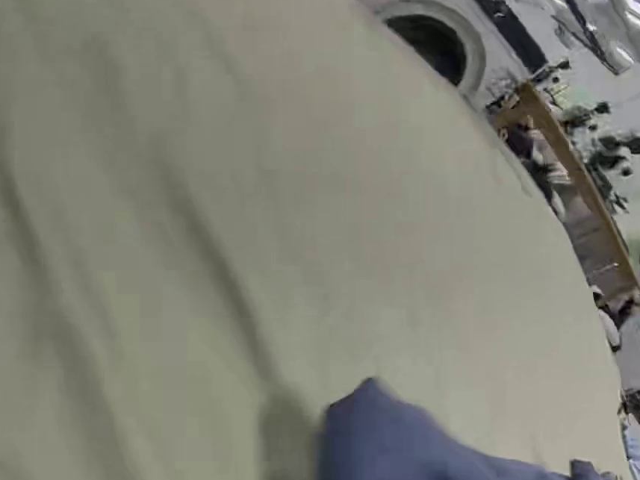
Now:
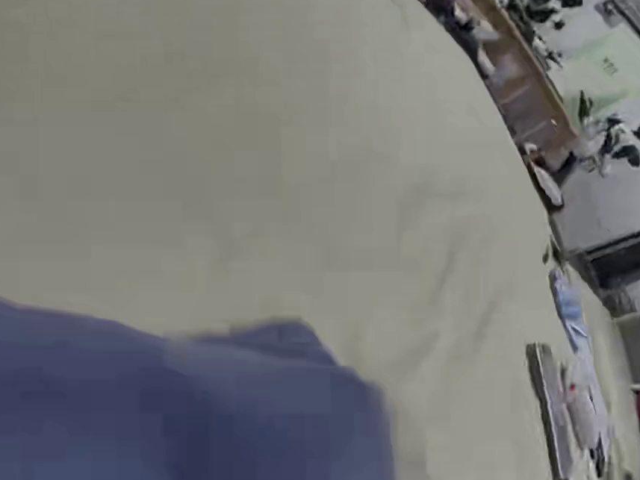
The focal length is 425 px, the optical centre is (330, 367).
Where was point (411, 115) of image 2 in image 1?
[557, 318]
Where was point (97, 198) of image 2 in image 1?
[496, 394]
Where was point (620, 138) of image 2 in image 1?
out of view
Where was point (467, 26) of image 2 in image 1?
[544, 168]
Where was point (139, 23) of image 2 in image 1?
[476, 279]
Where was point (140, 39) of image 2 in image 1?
[480, 292]
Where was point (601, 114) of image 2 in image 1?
out of view
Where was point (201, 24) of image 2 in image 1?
[490, 275]
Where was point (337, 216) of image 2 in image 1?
[545, 400]
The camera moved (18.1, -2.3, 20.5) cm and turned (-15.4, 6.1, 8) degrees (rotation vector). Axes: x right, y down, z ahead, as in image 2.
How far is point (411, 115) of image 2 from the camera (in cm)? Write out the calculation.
In image 1: (557, 318)
Lens distortion: too large to triangulate
Depth by eye: about 37.9 cm
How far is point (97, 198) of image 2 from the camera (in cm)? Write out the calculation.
In image 1: (496, 394)
Lens distortion: too large to triangulate
Depth by eye: about 13.3 cm
